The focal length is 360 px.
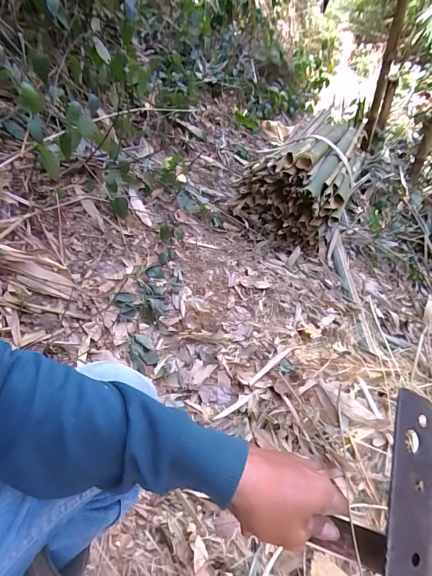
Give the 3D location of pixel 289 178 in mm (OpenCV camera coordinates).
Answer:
(303, -453, 1469)

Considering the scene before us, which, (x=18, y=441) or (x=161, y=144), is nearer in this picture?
(x=18, y=441)

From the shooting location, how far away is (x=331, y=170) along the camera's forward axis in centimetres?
155.3

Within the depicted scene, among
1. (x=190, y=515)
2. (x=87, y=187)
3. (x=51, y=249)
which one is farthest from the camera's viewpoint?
(x=87, y=187)

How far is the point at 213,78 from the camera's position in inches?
92.27

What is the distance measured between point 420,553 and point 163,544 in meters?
0.465

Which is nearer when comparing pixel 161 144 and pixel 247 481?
pixel 247 481

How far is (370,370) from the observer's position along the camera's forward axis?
0.976 meters

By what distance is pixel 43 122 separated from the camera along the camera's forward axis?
1264 mm

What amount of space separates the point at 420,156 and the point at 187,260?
2.069 m

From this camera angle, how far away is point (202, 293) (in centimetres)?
110.1

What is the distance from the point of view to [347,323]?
118.4 centimetres

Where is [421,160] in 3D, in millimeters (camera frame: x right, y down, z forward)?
(1405, -874, 2431)

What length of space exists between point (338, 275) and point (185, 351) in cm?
82.2

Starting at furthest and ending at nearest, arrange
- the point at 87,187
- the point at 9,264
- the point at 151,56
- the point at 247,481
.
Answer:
the point at 151,56 → the point at 87,187 → the point at 9,264 → the point at 247,481

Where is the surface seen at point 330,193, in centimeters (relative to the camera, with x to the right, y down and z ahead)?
(46.3, -38.4, 143.9)

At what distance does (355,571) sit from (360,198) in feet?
6.719

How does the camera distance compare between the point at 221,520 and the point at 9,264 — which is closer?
the point at 221,520

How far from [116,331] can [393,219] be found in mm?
1965

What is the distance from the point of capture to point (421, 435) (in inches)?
12.39

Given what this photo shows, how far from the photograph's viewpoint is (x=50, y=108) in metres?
1.262

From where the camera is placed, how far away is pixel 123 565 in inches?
22.32

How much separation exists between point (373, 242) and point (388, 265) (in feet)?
0.722
